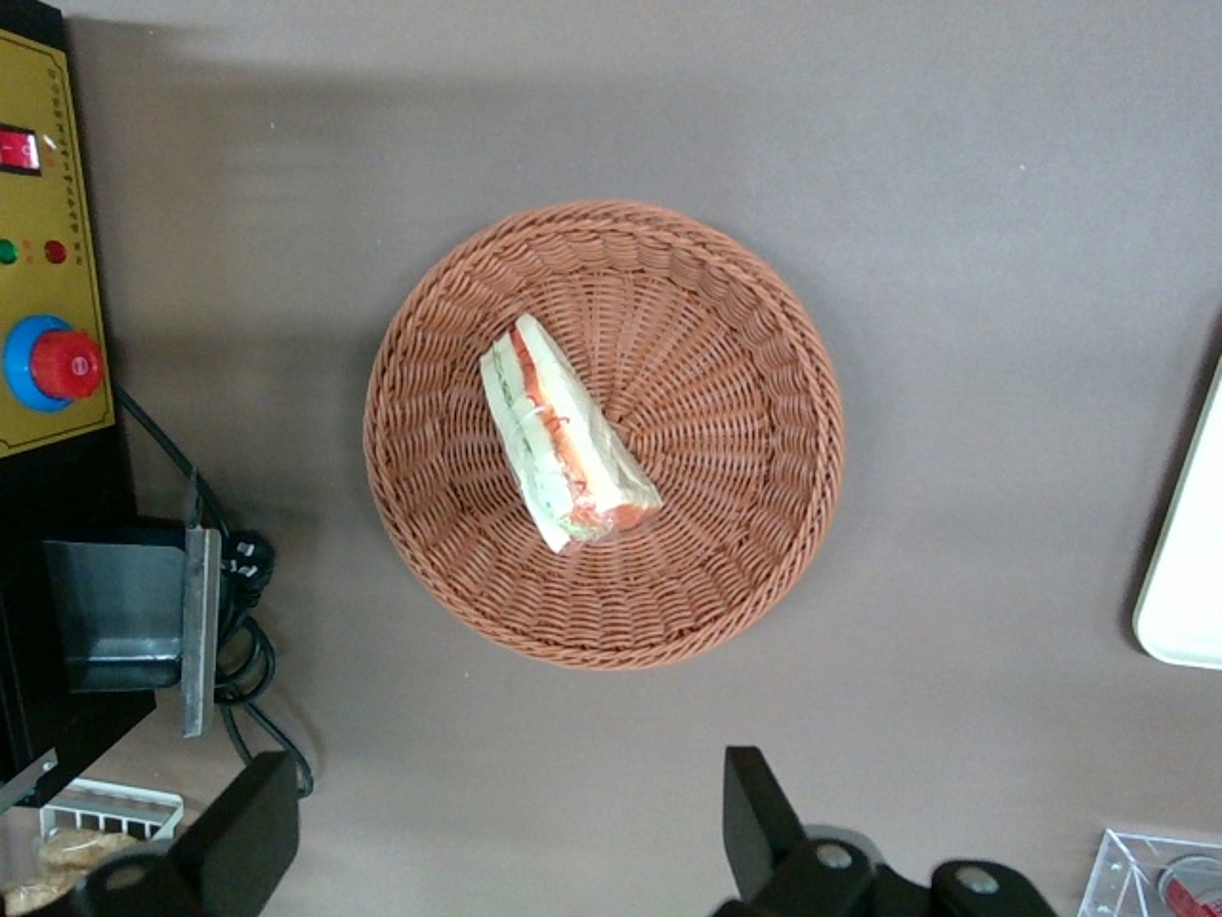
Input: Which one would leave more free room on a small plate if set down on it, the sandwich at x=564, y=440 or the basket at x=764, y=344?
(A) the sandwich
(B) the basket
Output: (A)
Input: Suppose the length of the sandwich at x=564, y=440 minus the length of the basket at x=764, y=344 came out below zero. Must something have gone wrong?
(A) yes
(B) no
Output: (B)
